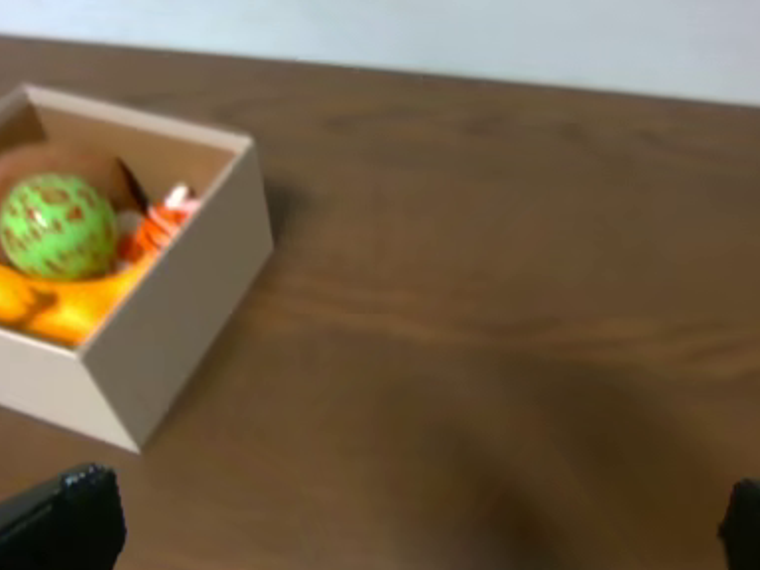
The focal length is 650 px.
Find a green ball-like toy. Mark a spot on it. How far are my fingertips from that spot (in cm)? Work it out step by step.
Where the fingertips would meet: pixel (415, 524), depth ≈ 9.5 cm
Green ball-like toy: pixel (54, 227), depth ≈ 36.7 cm
Forward = object depth − fingertip depth = 36.7 − 9.5 = 27.2 cm
Right of the fingertips ≈ -20.7 cm
Down from the fingertips ≈ -6.9 cm
Total distance = √(forward² + right² + down²) = √(27.2² + (-20.7)² + (-6.9)²) = 34.9 cm
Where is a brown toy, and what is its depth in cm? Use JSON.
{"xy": [50, 157], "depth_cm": 42.5}
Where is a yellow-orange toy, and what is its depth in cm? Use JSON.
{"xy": [50, 308], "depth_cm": 37.0}
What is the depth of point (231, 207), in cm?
41.3
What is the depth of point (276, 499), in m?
0.368
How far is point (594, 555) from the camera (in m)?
0.354
